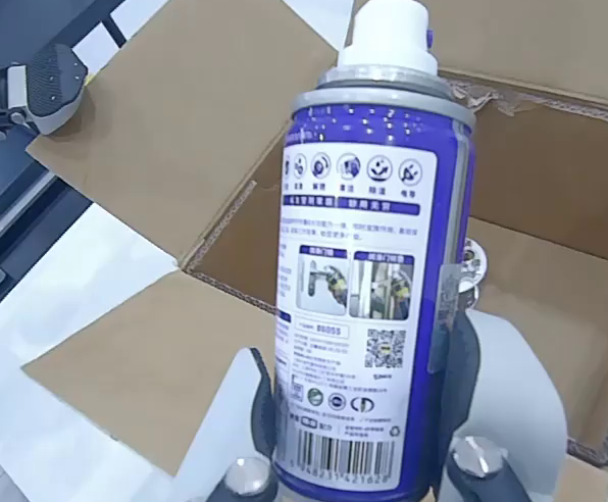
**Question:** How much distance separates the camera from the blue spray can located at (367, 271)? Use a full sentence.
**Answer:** The distance between the lens and the blue spray can located at (367, 271) is 9.6 centimetres.

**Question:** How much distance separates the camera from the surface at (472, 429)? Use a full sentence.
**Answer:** The distance between the lens and the surface at (472, 429) is 8.4 centimetres.

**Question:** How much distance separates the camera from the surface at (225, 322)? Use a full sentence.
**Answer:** The distance between the lens and the surface at (225, 322) is 31.4 centimetres.

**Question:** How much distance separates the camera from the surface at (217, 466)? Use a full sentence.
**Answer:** The distance between the lens and the surface at (217, 466) is 8.9 centimetres.

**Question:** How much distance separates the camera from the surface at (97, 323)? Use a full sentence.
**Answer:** The distance between the lens and the surface at (97, 323) is 32.3 centimetres.

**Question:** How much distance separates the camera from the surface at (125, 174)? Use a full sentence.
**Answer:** The distance between the lens and the surface at (125, 174) is 37.0 centimetres.

